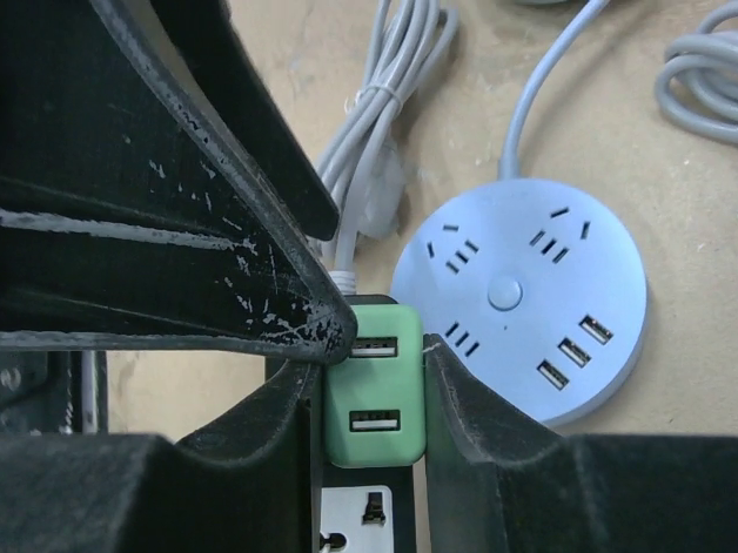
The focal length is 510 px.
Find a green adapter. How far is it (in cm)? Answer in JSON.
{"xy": [375, 392], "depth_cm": 12.3}
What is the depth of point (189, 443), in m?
0.074
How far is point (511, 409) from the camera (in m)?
0.090
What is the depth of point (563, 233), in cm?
21.2
